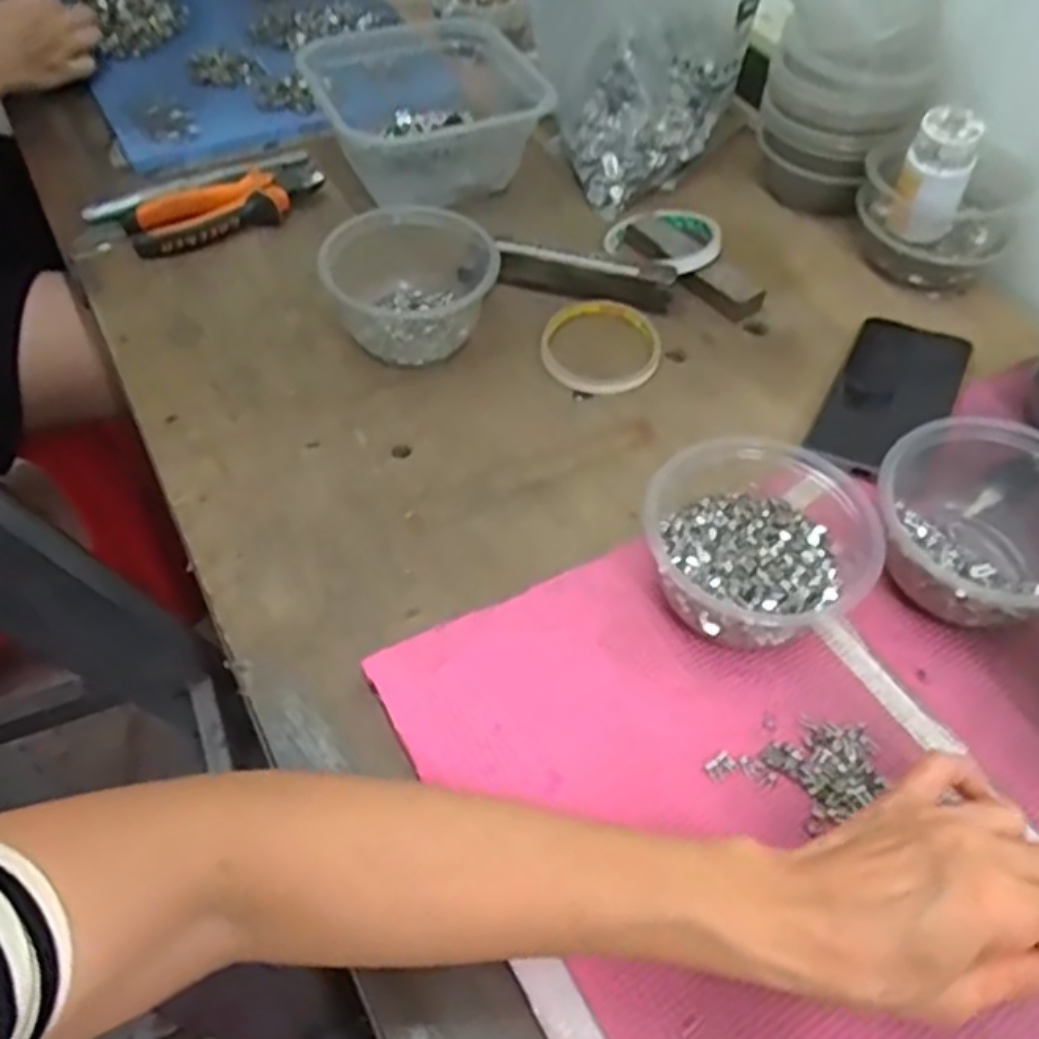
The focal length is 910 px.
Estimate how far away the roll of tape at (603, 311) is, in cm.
63.2
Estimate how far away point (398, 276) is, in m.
0.587
